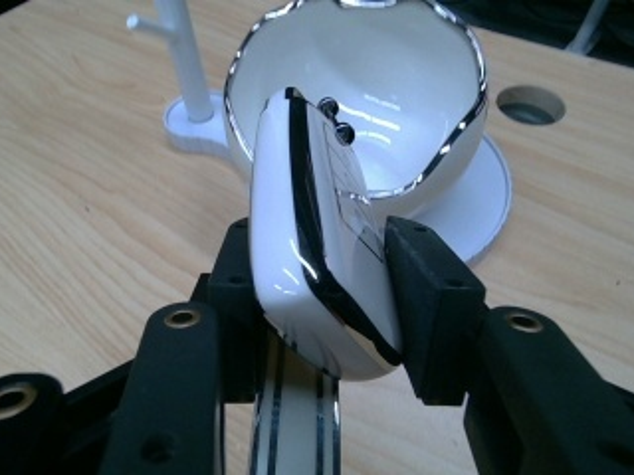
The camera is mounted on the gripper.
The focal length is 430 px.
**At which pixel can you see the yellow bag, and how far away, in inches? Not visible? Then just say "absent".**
absent

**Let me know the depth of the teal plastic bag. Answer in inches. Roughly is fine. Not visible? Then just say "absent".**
absent

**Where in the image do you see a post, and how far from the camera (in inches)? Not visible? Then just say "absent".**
(191,60), 11 in

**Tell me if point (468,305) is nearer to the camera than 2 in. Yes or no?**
No

